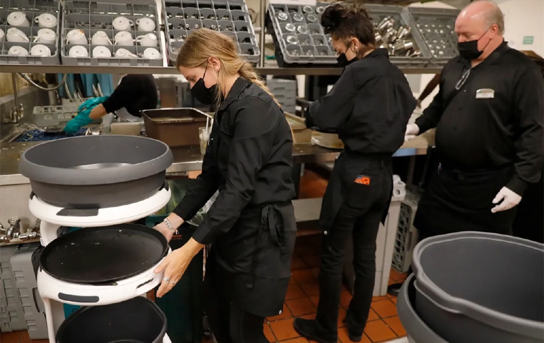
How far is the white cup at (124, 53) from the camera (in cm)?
191.5
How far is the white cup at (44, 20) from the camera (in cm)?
193.0
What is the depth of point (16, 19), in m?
1.88
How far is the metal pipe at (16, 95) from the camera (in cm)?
257.2
